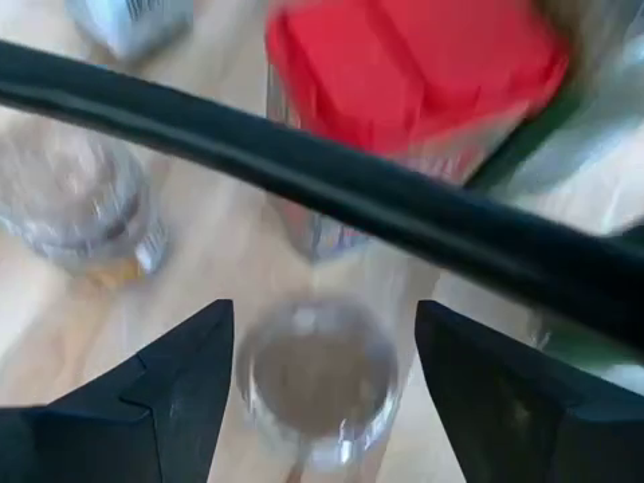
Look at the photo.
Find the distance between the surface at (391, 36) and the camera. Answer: Maybe 10.3 centimeters.
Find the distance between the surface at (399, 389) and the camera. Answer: Maybe 15.4 centimeters.
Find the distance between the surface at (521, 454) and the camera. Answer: Maybe 6.8 centimeters.
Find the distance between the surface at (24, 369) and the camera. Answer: Maybe 14.0 centimeters.
